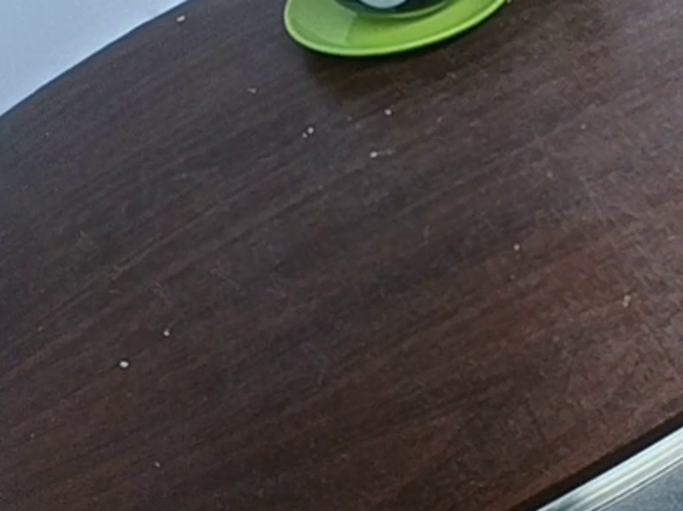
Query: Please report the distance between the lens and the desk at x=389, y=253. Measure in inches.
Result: 10
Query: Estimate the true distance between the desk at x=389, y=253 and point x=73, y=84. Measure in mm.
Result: 356
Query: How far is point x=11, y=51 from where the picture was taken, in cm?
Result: 47
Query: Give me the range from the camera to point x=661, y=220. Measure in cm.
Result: 21
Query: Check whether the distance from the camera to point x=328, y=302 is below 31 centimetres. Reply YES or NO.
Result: YES.
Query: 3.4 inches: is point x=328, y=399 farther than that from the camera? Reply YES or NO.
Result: YES.
